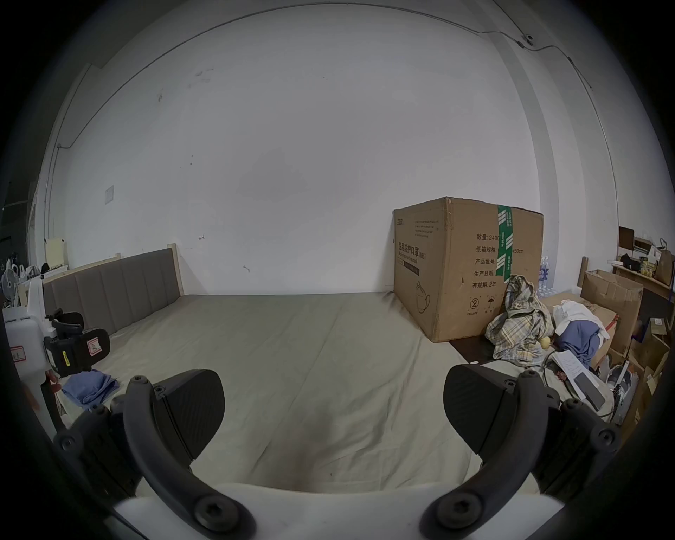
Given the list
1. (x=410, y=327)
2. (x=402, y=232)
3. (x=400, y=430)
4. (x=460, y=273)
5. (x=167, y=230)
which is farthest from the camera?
(x=167, y=230)

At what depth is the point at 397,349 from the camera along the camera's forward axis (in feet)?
1.993

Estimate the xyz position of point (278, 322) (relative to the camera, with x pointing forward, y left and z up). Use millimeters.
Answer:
(818, 252, -223)

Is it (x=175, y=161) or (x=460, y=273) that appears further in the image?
(x=175, y=161)

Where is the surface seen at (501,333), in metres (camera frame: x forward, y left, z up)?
(0.471, -0.514, -0.197)

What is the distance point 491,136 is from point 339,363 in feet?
5.640

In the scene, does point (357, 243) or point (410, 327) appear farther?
point (357, 243)

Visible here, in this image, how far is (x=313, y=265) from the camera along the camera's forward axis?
1179mm

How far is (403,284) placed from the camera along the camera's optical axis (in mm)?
1012

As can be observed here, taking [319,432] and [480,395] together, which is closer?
[480,395]

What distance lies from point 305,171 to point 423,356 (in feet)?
3.540

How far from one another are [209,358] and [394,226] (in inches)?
43.53

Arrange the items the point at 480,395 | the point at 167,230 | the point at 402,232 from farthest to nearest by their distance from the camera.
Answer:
the point at 167,230 → the point at 402,232 → the point at 480,395

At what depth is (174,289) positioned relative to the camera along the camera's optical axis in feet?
3.574

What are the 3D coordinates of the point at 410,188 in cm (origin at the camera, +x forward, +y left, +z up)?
(106.9, -43.3, 48.7)

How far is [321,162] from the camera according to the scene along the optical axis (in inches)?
40.98

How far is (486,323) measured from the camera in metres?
0.604

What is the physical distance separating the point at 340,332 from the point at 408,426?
45.5cm

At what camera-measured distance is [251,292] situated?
3.981 feet

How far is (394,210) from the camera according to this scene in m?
1.105

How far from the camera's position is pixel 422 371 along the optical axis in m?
0.487

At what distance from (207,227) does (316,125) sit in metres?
0.944

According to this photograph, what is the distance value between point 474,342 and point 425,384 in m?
0.304
